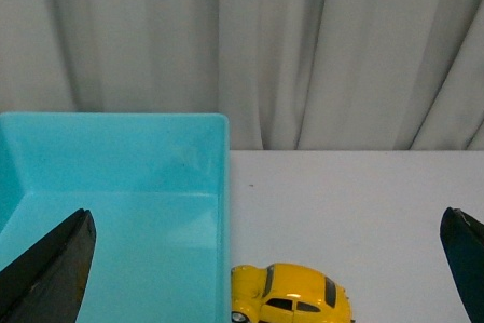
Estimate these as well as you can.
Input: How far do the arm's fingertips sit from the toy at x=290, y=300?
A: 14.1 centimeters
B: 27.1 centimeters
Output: B
